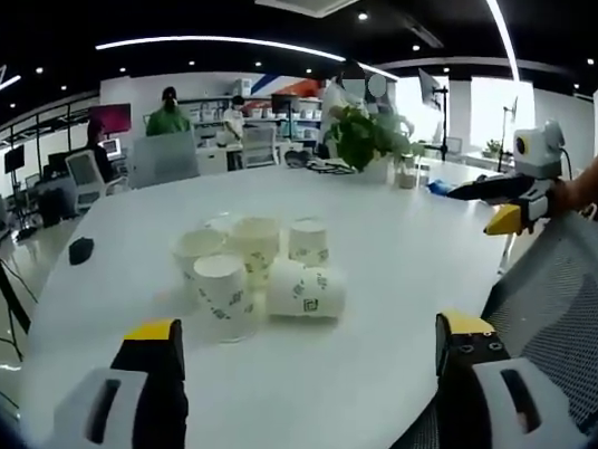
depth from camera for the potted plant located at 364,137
About 77.5 cm
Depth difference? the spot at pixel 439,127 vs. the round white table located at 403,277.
About 157.2 cm
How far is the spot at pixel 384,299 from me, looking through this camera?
About 29.2 cm
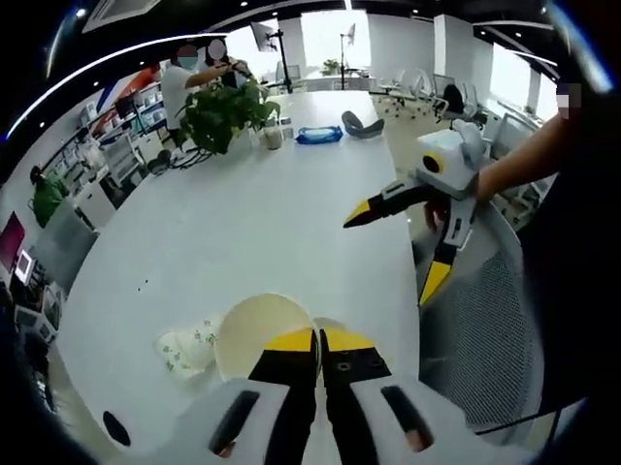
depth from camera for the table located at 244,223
About 47.3 cm
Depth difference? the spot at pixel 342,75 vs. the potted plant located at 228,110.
About 171.8 cm
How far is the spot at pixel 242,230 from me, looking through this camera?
About 45.8 cm
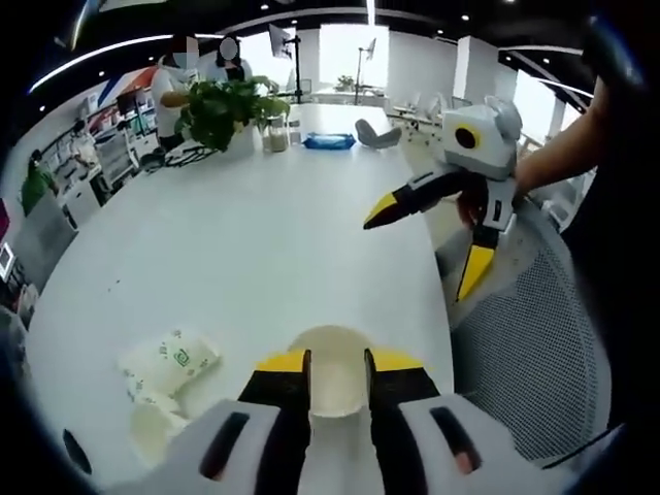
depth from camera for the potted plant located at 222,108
About 47.2 cm
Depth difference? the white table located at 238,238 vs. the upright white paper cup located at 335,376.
About 22.8 cm
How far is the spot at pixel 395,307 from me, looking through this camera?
About 28.3 cm
